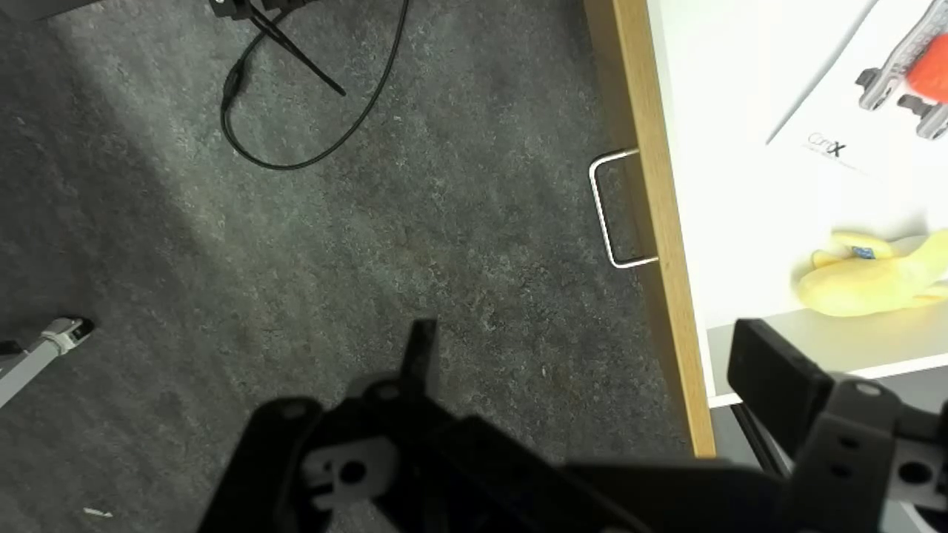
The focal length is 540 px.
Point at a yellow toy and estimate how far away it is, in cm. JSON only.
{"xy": [863, 289], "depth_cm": 45.1}
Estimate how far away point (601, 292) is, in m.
1.43
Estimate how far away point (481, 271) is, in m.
1.44
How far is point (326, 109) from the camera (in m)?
1.25
